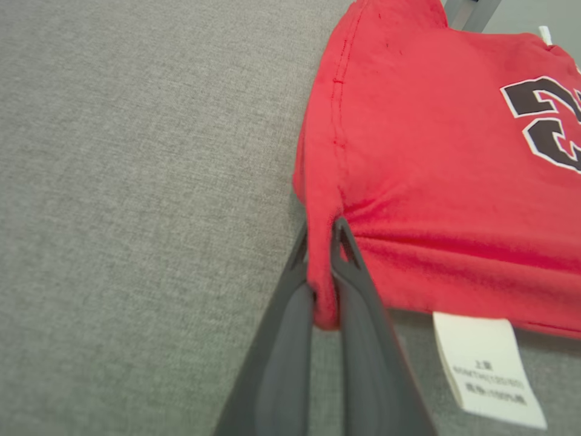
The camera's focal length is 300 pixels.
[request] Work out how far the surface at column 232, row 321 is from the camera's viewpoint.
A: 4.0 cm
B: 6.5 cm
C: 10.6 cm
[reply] C: 10.6 cm
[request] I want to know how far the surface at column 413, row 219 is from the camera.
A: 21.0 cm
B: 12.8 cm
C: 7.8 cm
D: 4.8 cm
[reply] B: 12.8 cm
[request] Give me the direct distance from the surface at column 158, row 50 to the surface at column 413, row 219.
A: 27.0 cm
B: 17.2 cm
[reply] B: 17.2 cm
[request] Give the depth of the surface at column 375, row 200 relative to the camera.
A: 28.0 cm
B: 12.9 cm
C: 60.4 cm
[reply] B: 12.9 cm
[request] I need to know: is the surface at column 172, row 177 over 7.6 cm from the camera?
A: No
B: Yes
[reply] B: Yes
